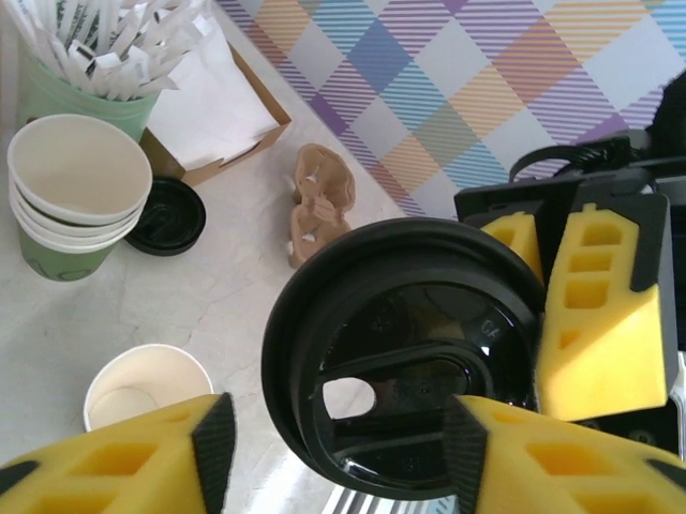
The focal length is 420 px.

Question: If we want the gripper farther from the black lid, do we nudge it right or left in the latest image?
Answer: right

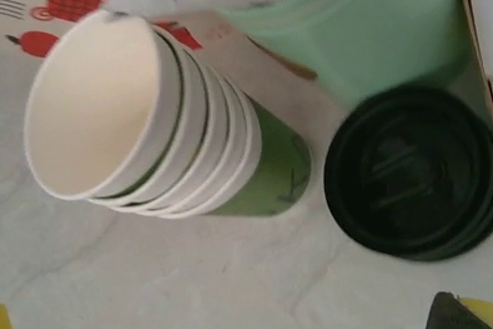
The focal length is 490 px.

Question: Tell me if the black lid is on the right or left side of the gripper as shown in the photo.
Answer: right

